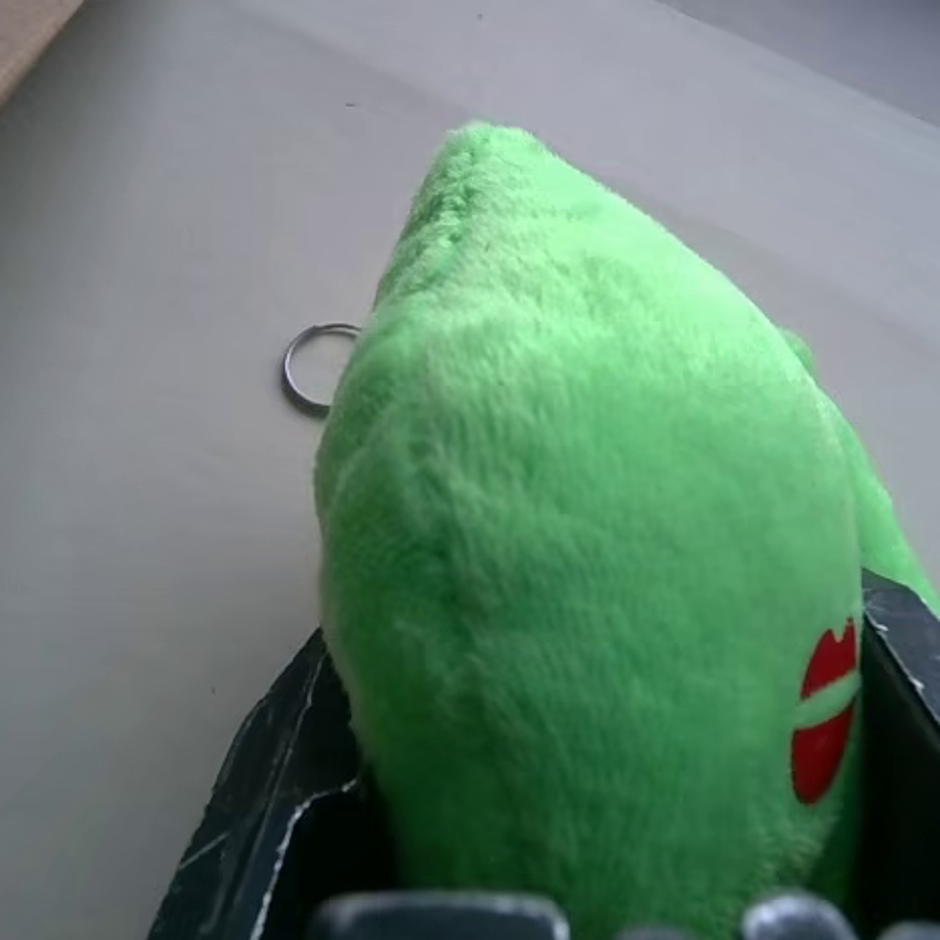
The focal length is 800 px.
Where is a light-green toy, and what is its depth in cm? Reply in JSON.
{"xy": [605, 517], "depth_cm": 5.6}
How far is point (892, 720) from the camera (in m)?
0.065
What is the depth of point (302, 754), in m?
0.062
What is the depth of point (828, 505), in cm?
6.6
